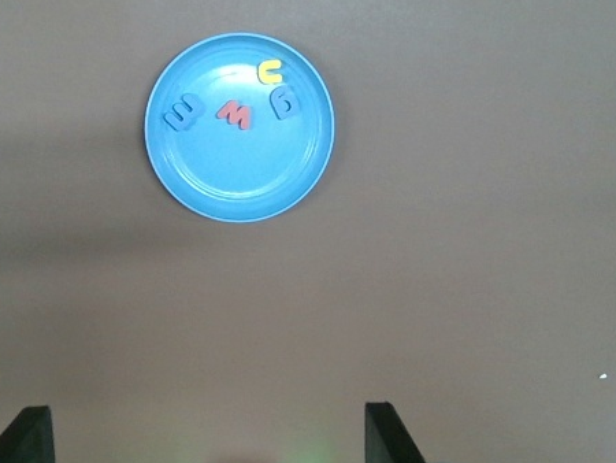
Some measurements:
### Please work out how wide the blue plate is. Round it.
around 20 centimetres

